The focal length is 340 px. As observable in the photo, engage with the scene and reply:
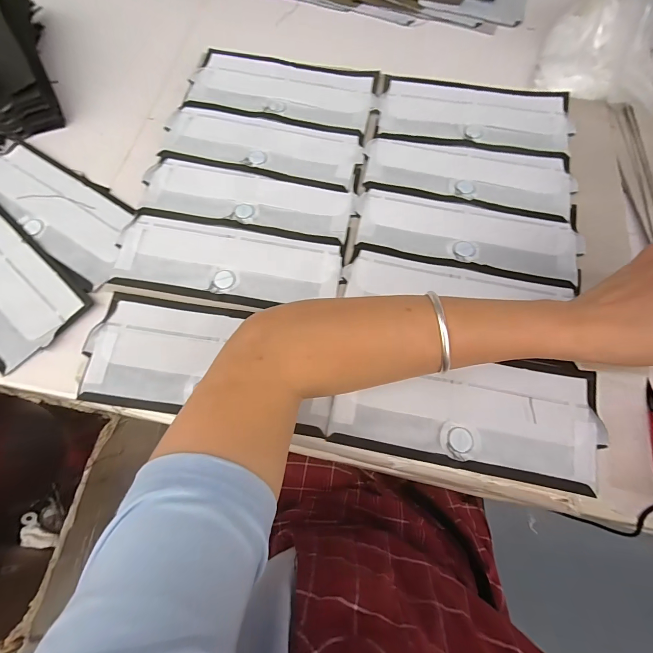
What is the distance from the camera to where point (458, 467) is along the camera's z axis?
0.971 feet

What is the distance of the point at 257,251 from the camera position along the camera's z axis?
1.213 ft

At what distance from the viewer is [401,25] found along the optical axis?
51.6cm

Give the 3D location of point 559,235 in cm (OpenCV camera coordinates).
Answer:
(25.3, -9.9, 37.4)

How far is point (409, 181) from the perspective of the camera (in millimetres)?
396

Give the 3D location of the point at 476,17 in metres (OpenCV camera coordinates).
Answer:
(0.225, -0.464, 0.516)

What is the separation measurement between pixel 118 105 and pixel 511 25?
22.69 inches

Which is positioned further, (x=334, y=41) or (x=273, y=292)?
(x=334, y=41)

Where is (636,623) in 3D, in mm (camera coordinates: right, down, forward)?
(459, 440, 508)

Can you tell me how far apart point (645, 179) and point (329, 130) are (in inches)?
15.19

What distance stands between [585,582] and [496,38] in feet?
2.85

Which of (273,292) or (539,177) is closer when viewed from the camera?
(273,292)

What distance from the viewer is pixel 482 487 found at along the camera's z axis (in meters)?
0.30

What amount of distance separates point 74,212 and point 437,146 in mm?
438

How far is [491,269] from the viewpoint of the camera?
0.36m

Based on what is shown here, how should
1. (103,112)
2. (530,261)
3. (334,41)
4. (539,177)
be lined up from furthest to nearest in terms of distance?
(334,41) > (103,112) > (539,177) > (530,261)

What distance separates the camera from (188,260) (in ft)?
1.19

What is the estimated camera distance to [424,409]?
12.42 inches

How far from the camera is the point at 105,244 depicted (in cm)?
39.1

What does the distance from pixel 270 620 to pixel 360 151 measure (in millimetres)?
439

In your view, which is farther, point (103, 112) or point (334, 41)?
point (334, 41)

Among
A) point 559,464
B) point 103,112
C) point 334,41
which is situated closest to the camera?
point 559,464

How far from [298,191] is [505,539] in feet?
2.46
